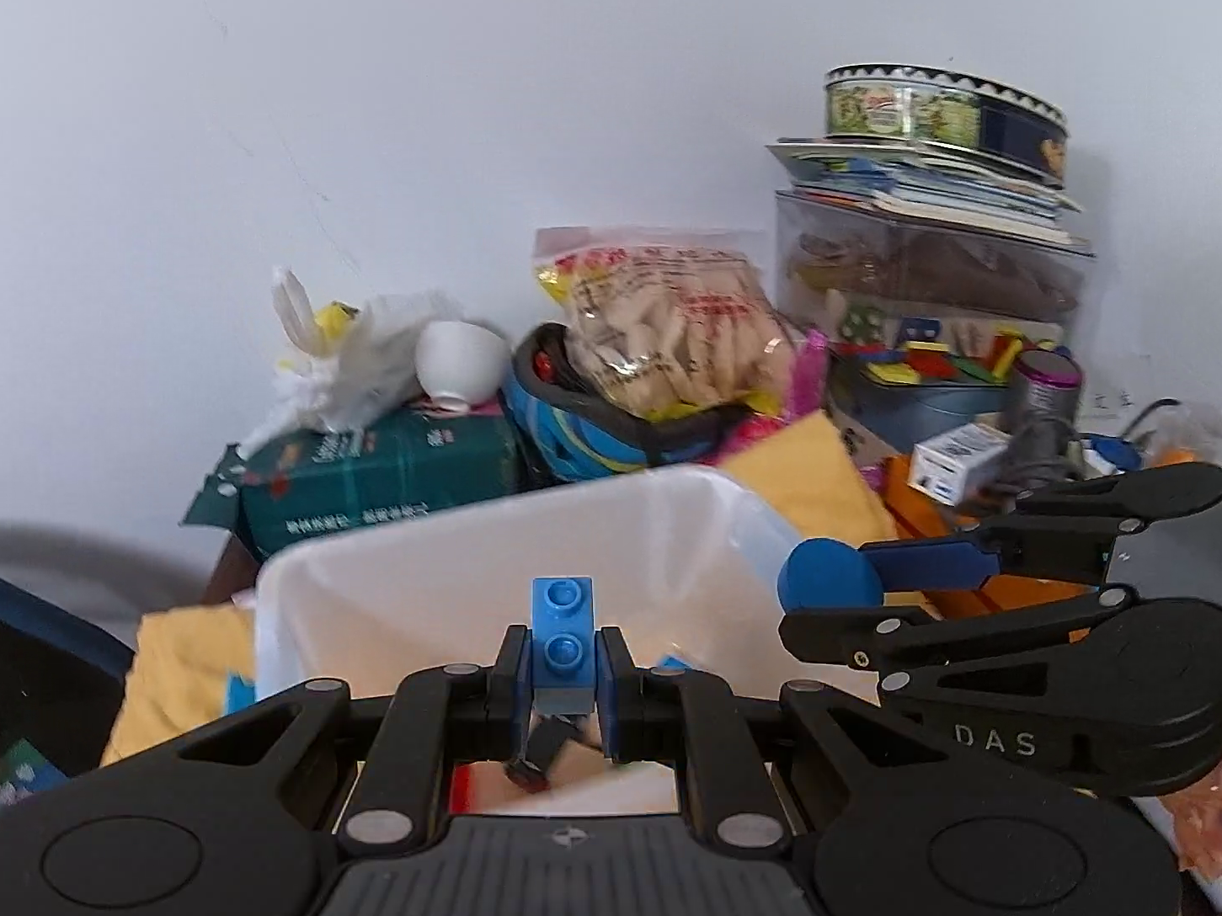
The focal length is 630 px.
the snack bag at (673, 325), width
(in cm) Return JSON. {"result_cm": 20.3}
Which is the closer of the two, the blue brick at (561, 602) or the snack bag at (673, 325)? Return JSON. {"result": "blue brick"}
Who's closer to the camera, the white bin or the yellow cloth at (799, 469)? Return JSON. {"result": "white bin"}
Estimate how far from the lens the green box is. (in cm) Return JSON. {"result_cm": 51.7}
